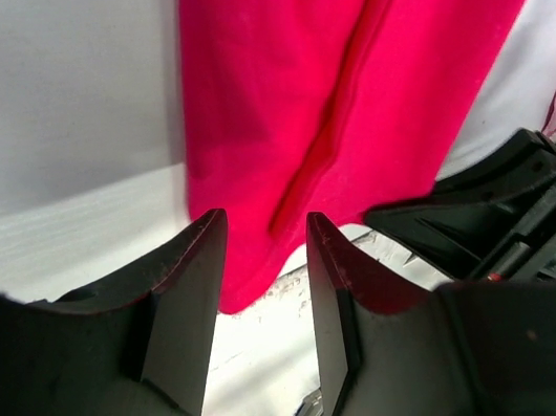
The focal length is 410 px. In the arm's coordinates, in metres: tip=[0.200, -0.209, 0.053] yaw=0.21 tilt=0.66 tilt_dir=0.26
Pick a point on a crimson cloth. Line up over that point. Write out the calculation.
Crimson cloth: at (342, 34)
Spot straight below the gripper: (216, 163)
Offset right in the picture ≈ 0.064 m
Offset up in the picture ≈ 0.035 m
Picture right, in the arm's axes = (cos(yaw), sin(yaw)) = (cos(0.21), sin(0.21)) = (0.978, 0.208)
Picture up, in the arm's axes = (-sin(yaw), cos(yaw)) = (-0.208, 0.978)
Move = offset right × picture right + offset up × picture up = 0.064 × (0.978, 0.208) + 0.035 × (-0.208, 0.978) = (0.055, 0.048) m
New position = tip + move = (0.200, -0.209) + (0.055, 0.048) = (0.255, -0.161) m
Length of the move = √(0.055² + 0.048²) = 0.073 m
Already lined up (within 0.02 m)? 0.073 ≥ 0.02, so no
